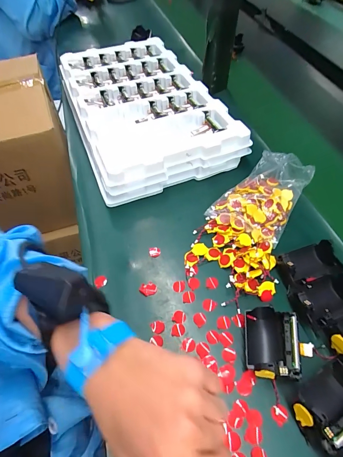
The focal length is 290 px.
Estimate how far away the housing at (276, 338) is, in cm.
32.1
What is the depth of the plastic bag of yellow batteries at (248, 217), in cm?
42.9
